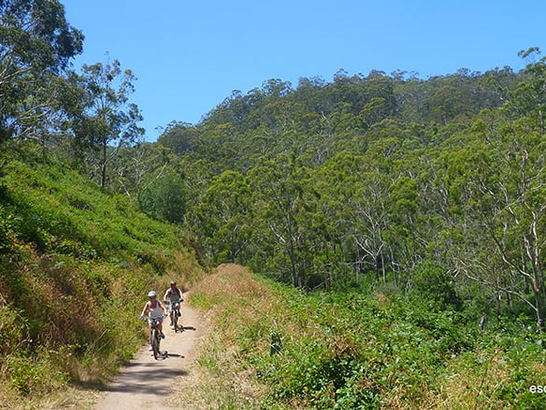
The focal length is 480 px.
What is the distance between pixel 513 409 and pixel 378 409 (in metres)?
1.52

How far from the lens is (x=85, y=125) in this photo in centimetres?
1593

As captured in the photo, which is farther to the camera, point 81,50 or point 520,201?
point 520,201

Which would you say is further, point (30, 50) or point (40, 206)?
point (40, 206)

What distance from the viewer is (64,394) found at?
682 centimetres

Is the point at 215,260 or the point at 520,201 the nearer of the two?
the point at 520,201

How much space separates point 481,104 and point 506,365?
80.5 metres

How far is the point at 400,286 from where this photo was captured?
40068 mm

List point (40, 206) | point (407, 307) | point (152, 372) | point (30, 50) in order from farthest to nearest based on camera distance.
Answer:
point (40, 206), point (30, 50), point (407, 307), point (152, 372)

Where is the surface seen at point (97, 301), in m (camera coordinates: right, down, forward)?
(-4.45, 2.45, 12.37)

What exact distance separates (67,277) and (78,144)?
5917 mm

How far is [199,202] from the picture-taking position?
5230 cm

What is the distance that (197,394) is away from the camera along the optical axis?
7433 millimetres

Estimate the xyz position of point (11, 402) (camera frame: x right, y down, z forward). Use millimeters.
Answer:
(-3228, 2438, 6075)

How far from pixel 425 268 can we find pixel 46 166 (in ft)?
82.2

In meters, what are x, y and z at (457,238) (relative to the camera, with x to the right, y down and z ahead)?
(13.13, 2.38, 33.49)

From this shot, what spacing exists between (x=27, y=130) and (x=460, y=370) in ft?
46.2

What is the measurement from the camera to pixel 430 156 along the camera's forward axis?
150 ft

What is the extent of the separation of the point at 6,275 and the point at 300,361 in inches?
227

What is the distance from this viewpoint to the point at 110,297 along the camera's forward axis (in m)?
13.5

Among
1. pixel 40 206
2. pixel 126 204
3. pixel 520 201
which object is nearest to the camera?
pixel 40 206

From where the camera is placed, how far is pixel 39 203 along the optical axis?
61.2 feet

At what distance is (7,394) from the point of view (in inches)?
242
